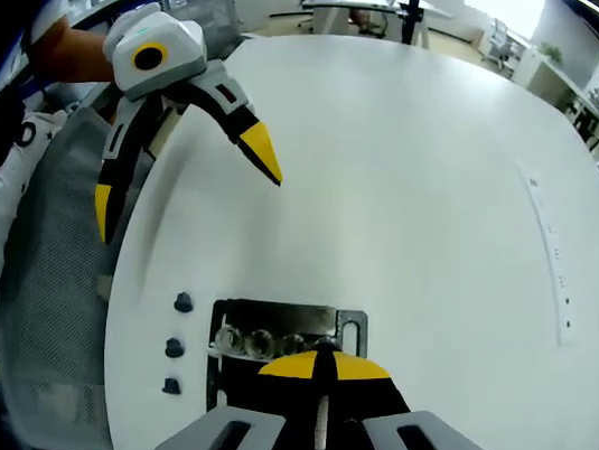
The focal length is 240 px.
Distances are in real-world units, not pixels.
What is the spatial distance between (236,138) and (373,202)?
5.98 inches

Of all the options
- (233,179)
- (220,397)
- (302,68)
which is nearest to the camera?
(220,397)

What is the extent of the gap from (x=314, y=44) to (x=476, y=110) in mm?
396

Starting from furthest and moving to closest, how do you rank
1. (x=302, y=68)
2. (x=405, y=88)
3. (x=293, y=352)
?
(x=302, y=68), (x=405, y=88), (x=293, y=352)

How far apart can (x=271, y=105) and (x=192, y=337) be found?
1.069 ft

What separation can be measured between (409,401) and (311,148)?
0.962 ft

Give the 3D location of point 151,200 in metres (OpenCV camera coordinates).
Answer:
(-0.195, -0.034, 0.270)

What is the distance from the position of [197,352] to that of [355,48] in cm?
63.0

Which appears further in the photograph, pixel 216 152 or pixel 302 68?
pixel 302 68

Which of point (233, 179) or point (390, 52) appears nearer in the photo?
point (233, 179)

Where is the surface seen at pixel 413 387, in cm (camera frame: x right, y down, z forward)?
(9.8, 14.3, 15.6)

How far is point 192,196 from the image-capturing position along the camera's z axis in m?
0.265

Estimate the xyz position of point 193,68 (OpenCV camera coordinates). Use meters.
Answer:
(-0.089, -0.128, 0.149)

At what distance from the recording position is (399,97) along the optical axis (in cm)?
33.1

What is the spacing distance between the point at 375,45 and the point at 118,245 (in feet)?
2.208

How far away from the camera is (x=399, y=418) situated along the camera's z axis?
0.045 meters

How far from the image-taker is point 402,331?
181 millimetres

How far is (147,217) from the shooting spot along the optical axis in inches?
10.20

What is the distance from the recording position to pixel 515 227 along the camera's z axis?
21.4 cm

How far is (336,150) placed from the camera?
0.279 metres

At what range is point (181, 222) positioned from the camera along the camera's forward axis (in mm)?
250

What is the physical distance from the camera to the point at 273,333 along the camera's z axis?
0.485 feet

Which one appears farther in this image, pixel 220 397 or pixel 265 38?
pixel 265 38
